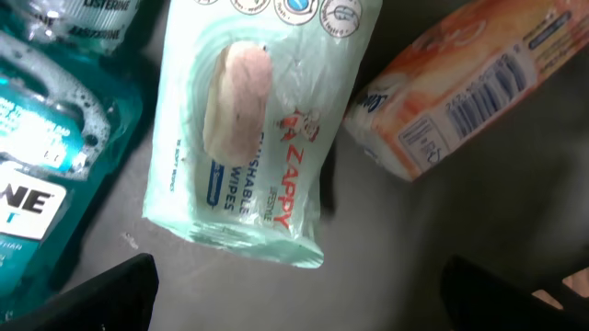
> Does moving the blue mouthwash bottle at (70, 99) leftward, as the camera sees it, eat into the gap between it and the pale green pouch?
No.
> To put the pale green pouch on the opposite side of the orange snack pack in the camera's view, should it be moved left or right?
Right.
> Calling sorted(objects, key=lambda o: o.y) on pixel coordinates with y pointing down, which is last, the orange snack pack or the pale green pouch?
The pale green pouch.
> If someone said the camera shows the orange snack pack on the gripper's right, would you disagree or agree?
Agree.
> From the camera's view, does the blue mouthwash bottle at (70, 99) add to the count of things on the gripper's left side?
Yes.
